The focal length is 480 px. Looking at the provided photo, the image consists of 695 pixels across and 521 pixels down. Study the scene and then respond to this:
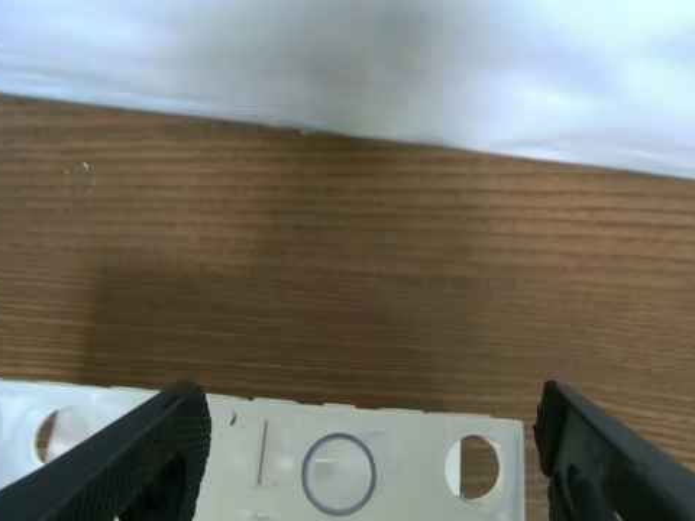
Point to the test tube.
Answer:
[339, 473]

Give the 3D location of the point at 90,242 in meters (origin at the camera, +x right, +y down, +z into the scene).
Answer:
(-0.131, -0.009, 0.248)

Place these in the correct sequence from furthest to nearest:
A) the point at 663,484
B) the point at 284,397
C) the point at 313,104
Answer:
the point at 313,104 > the point at 284,397 > the point at 663,484

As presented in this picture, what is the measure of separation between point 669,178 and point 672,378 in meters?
0.12

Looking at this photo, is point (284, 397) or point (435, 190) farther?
point (435, 190)

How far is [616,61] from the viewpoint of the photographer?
0.20m

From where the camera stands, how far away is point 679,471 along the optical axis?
0.199ft

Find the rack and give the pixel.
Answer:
[272, 456]

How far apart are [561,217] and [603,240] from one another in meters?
0.03

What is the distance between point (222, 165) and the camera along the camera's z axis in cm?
26.1

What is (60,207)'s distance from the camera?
0.832ft

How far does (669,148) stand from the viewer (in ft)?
0.80

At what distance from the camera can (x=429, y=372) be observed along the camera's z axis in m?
0.23

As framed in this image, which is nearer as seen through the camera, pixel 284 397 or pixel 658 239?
pixel 284 397

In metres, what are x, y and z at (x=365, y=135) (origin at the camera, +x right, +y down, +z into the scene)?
(0.011, -0.070, 0.267)

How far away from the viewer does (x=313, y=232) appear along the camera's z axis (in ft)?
0.82

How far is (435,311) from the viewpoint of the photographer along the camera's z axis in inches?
9.49

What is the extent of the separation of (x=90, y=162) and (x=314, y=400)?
0.17 m
